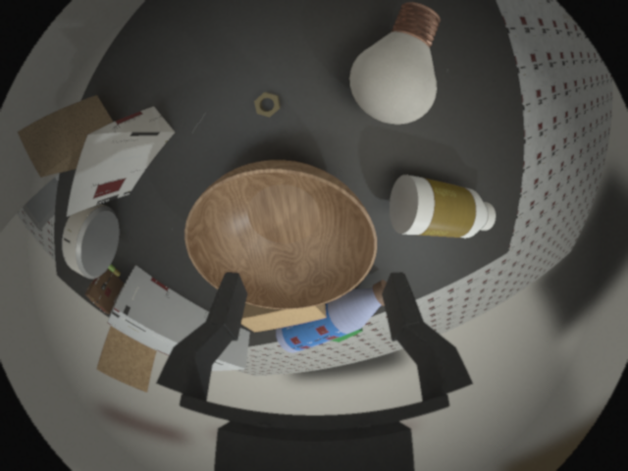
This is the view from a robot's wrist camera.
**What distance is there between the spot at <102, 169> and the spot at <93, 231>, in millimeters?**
93

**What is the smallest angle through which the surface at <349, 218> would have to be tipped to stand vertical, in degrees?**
39

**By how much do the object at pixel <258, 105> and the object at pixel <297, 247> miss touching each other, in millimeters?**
34

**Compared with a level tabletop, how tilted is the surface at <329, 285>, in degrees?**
77

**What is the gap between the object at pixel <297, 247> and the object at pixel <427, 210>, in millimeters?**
29

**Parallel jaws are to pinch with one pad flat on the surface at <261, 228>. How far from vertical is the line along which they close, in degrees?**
1

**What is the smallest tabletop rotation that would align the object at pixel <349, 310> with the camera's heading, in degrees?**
49

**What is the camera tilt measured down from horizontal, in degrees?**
48

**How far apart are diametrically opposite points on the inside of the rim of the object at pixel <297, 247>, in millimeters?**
139

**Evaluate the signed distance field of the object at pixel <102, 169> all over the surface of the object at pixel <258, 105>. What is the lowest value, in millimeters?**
74

